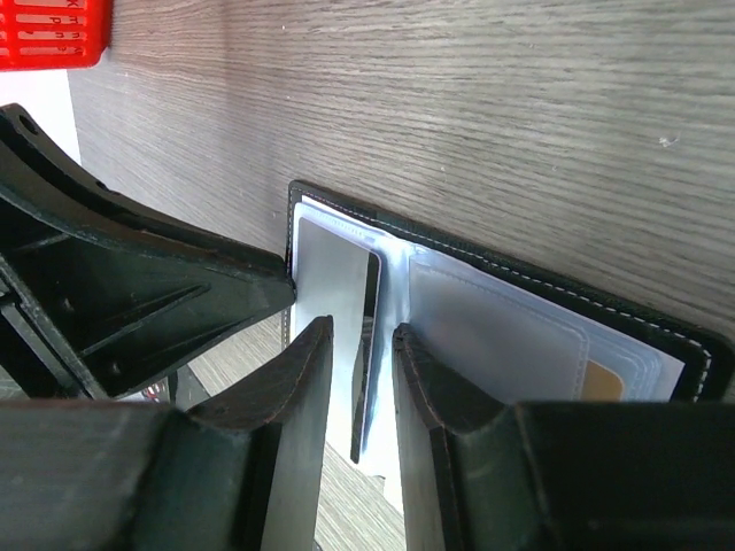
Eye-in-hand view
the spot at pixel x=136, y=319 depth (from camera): 160 mm
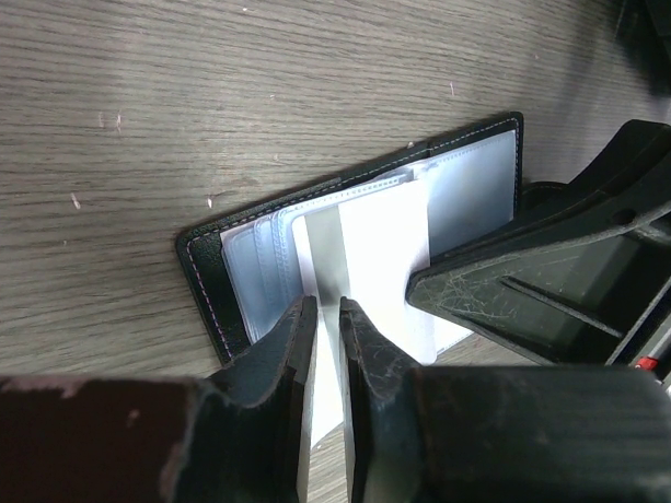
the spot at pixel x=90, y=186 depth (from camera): 107 mm
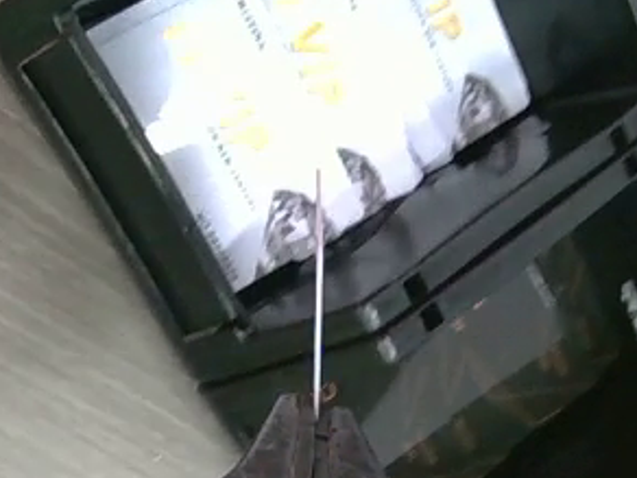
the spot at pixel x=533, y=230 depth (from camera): 253 mm
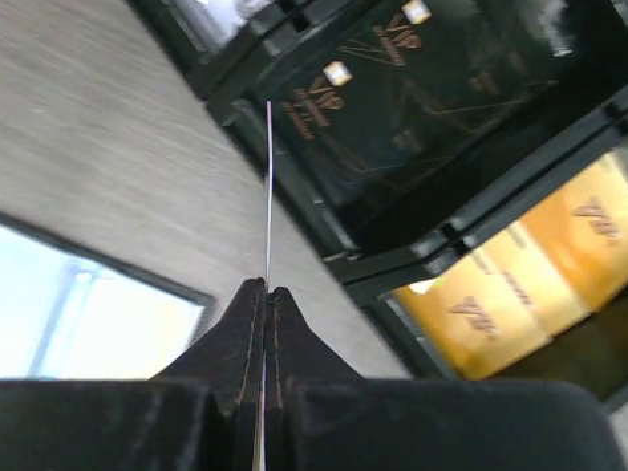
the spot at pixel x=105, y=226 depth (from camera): 297 mm
